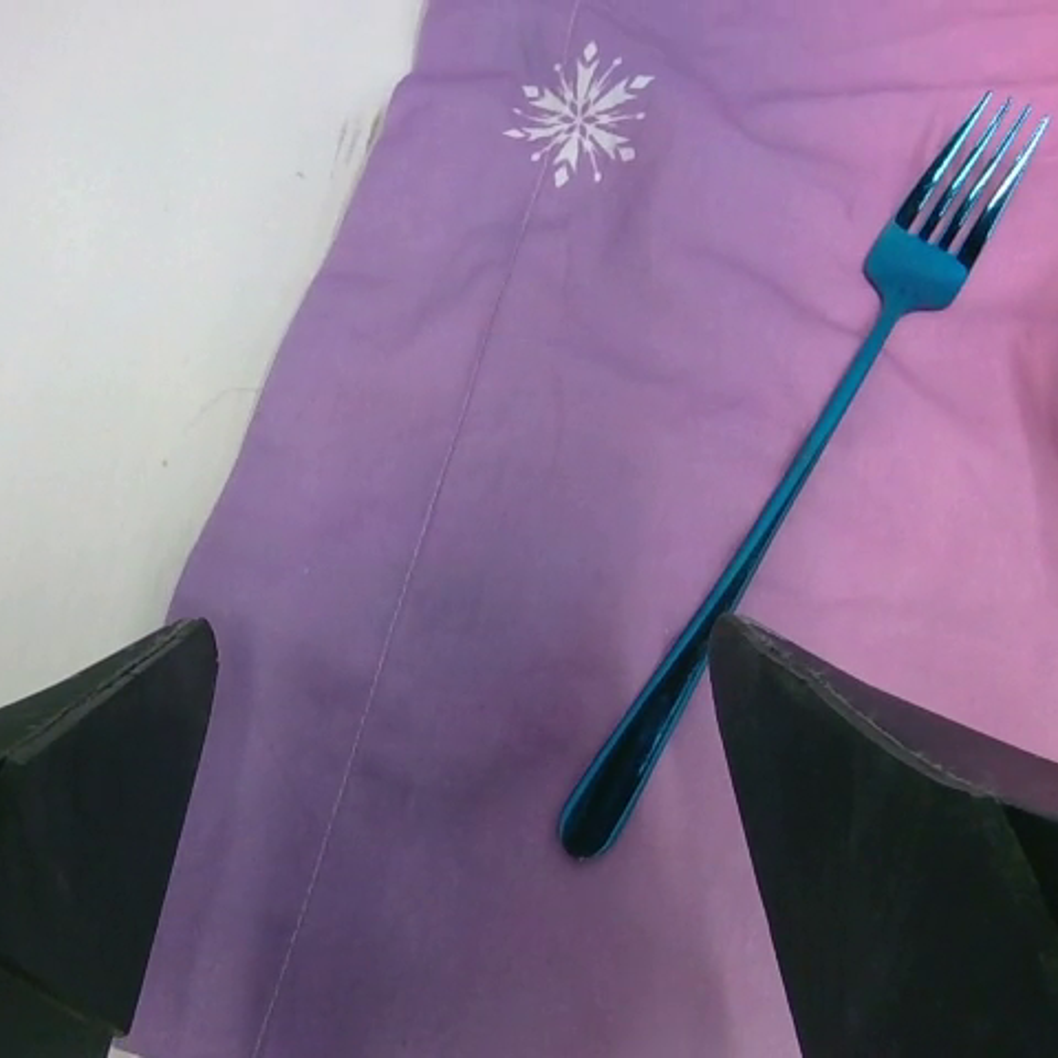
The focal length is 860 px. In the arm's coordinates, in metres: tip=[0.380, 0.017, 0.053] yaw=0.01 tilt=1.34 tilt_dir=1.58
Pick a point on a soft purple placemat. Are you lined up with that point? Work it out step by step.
Soft purple placemat: pixel (552, 375)
Going straight down, the gripper lands at: (462, 698)
Offset right in the picture ≈ 0.022 m
Offset up in the picture ≈ 0.080 m
Picture right, in the arm's axes = (cos(yaw), sin(yaw)) = (cos(0.01), sin(0.01)) = (1.000, 0.010)
Picture up, in the arm's axes = (-sin(yaw), cos(yaw)) = (-0.010, 1.000)
Move = offset right * picture right + offset up * picture up = 0.022 * (1.000, 0.010) + 0.080 * (-0.010, 1.000) = (0.021, 0.080) m
New position = tip + move = (0.380, 0.017) + (0.021, 0.080) = (0.401, 0.097) m
Distance to move = sqrt(0.021^2 + 0.080^2) = 0.083 m
Lined up (within 0.02 m)? 0.083 >= 0.02, so no
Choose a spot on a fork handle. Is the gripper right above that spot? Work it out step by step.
Fork handle: pixel (600, 805)
Going straight down, the gripper lands at: (462, 698)
Offset right in the picture ≈ 0.027 m
Offset up in the picture ≈ -0.021 m
Picture right, in the arm's axes = (cos(yaw), sin(yaw)) = (cos(0.01), sin(0.01)) = (1.000, 0.010)
Picture up, in the arm's axes = (-sin(yaw), cos(yaw)) = (-0.010, 1.000)
Move = offset right * picture right + offset up * picture up = 0.027 * (1.000, 0.010) + (-0.021) * (-0.010, 1.000) = (0.027, -0.021) m
New position = tip + move = (0.380, 0.017) + (0.027, -0.021) = (0.407, -0.004) m
Distance to move = sqrt(0.027^2 + (-0.021)^2) = 0.034 m
Lined up (within 0.02 m)? 0.034 >= 0.02, so no
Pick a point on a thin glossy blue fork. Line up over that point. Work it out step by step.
Thin glossy blue fork: pixel (918, 265)
Going straight down, the gripper lands at: (462, 698)
Offset right in the picture ≈ 0.116 m
Offset up in the picture ≈ 0.109 m
Picture right, in the arm's axes = (cos(yaw), sin(yaw)) = (cos(0.01), sin(0.01)) = (1.000, 0.010)
Picture up, in the arm's axes = (-sin(yaw), cos(yaw)) = (-0.010, 1.000)
Move = offset right * picture right + offset up * picture up = 0.116 * (1.000, 0.010) + 0.109 * (-0.010, 1.000) = (0.115, 0.110) m
New position = tip + move = (0.380, 0.017) + (0.115, 0.110) = (0.495, 0.127) m
Distance to move = sqrt(0.115^2 + 0.110^2) = 0.159 m
Lined up already (within 0.02 m)? 0.159 >= 0.02, so no
